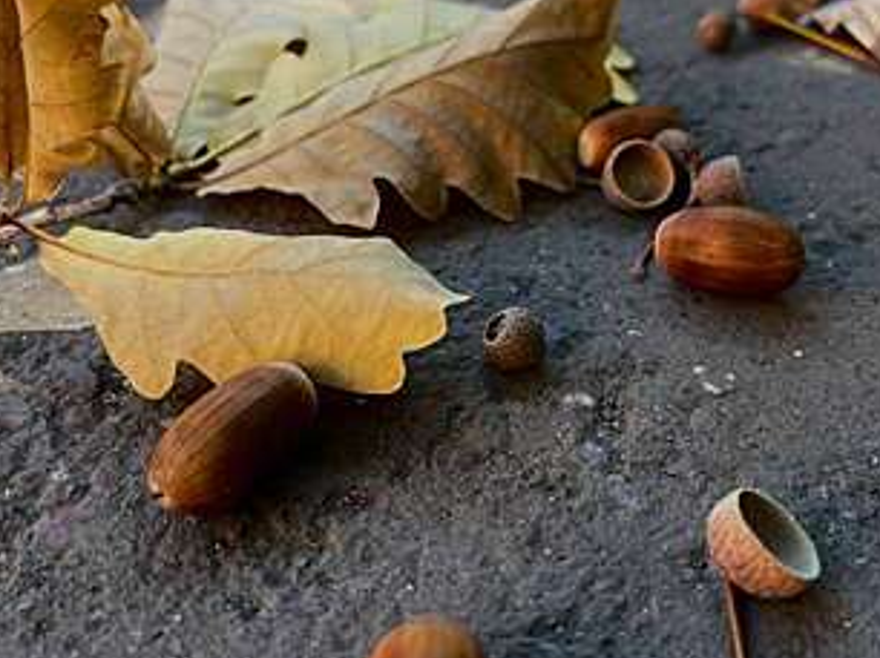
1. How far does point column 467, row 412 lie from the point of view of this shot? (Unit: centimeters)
33.4
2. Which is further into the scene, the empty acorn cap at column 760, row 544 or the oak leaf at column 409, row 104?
oak leaf
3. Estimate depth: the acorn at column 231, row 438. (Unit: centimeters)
31.1
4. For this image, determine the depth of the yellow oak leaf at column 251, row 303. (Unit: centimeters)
32.5
